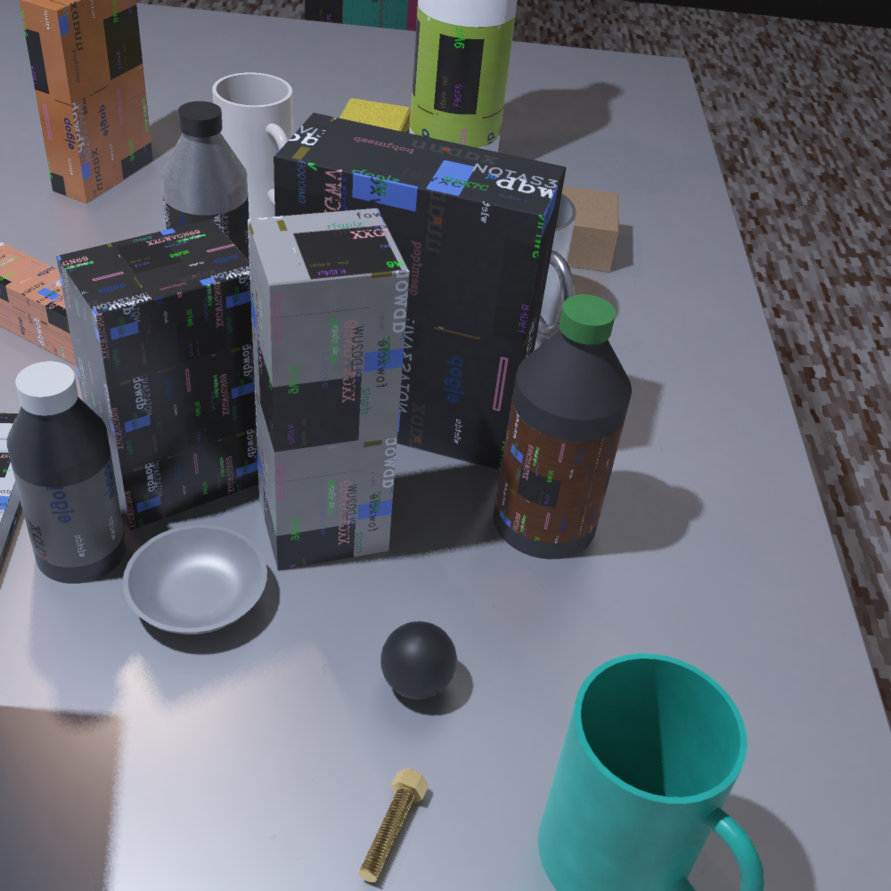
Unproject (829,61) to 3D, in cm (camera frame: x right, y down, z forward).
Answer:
(122.2, -122.5, 346.4)

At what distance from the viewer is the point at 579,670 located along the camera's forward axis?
2.091ft

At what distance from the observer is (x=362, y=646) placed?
63.7 centimetres

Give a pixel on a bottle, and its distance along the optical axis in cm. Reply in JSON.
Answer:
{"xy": [65, 478], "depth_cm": 59.6}

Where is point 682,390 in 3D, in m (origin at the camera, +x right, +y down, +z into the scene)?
(0.184, -0.042, 0.842)

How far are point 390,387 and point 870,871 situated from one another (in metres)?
0.356

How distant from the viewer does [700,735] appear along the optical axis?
520mm

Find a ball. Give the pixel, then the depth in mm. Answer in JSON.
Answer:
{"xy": [419, 659], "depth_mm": 586}

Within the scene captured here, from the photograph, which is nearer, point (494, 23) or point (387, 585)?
point (387, 585)

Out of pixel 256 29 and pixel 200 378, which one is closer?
pixel 200 378

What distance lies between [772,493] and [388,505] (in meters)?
0.283

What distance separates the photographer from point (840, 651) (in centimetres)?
66.4

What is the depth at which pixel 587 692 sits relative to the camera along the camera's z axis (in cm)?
49.9

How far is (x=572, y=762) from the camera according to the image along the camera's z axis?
0.484 m

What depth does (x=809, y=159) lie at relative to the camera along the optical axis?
9.629ft

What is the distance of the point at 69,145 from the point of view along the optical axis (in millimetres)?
935

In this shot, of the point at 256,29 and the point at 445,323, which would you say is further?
the point at 256,29

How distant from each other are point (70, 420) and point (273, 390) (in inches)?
4.45

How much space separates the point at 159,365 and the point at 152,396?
0.85 inches
